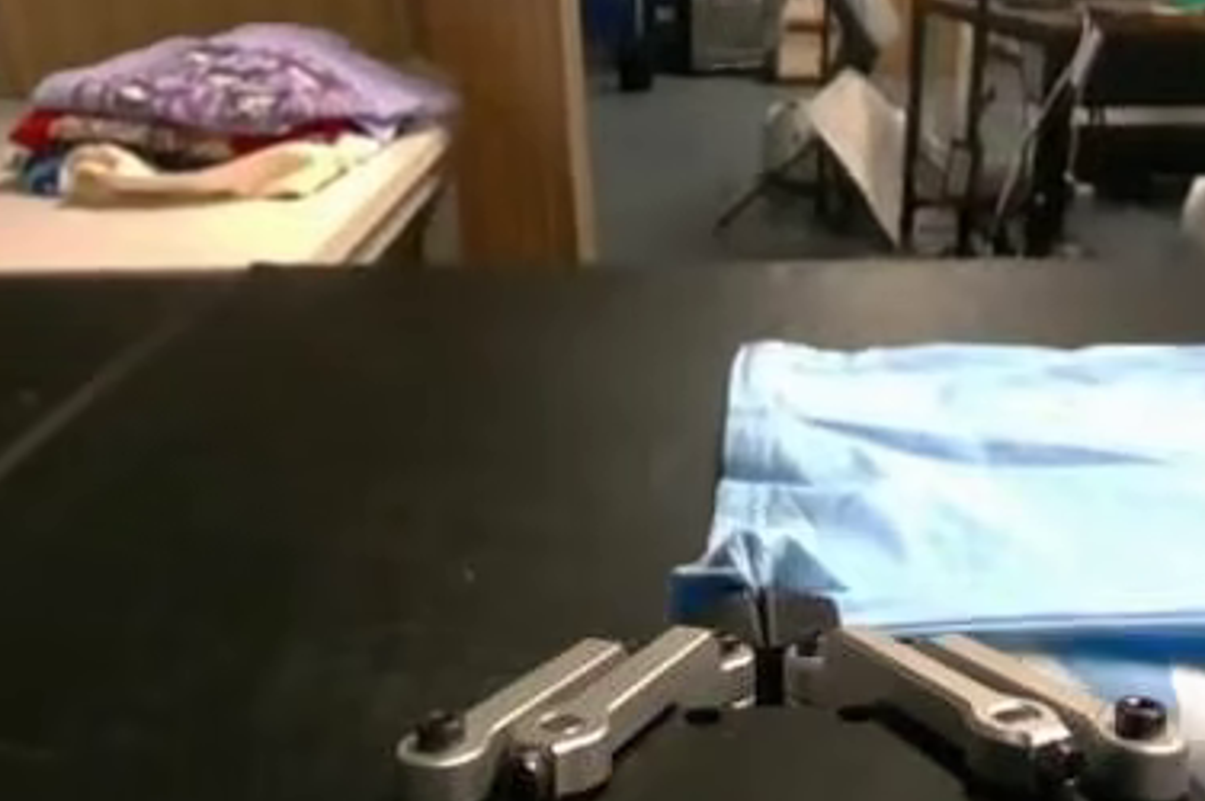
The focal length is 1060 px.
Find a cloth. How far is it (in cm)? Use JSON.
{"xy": [261, 78], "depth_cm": 76.8}
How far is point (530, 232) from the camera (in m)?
1.075
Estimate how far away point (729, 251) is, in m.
3.124
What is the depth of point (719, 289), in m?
0.561
